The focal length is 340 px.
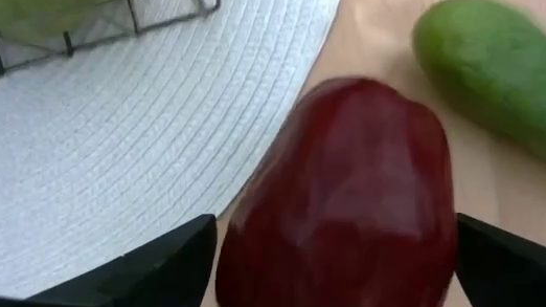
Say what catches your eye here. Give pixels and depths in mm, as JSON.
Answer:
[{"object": "dark red apple", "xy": [339, 219], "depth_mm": 81}]

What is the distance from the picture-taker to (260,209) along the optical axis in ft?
0.298

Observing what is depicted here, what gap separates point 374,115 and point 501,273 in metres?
0.050

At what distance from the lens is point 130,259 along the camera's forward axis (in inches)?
2.91

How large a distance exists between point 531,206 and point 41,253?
0.200 metres

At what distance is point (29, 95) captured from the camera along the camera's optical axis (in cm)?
14.6

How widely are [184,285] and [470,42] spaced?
0.366 feet

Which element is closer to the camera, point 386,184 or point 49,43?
point 386,184

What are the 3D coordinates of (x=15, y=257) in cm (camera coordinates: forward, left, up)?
(14.0, 10.2, -4.2)

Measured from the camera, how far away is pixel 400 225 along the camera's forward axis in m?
0.080

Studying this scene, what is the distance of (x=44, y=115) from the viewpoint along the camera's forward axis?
0.476 ft

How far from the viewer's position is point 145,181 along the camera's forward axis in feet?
0.457

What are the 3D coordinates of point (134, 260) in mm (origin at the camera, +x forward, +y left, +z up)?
(73, 29, -23)

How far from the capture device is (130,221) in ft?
0.453

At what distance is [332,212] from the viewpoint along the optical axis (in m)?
0.081

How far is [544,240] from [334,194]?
109 millimetres

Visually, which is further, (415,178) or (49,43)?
(49,43)

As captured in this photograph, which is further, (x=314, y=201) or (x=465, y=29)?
(x=465, y=29)
